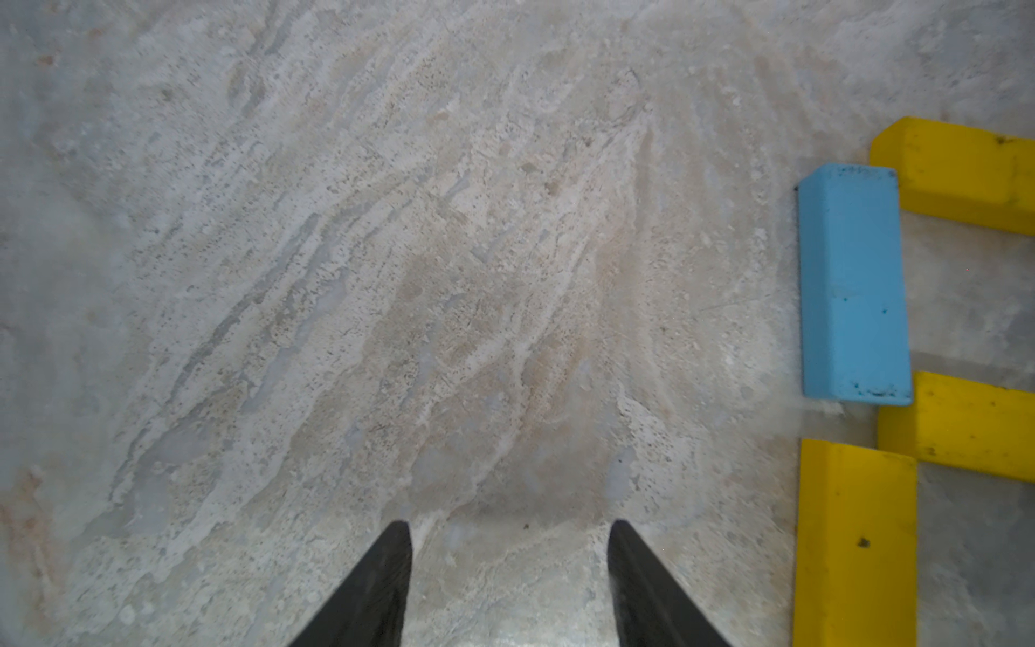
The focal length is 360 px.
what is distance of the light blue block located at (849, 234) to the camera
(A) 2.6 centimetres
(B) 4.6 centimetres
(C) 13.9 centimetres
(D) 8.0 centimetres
C
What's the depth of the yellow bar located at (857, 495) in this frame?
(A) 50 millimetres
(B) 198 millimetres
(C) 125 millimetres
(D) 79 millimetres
C
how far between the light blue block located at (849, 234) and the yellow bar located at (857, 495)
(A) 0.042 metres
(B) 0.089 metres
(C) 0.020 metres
B
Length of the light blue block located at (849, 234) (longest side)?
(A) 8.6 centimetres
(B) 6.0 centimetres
A
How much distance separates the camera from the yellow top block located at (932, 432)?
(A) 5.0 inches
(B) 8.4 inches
A
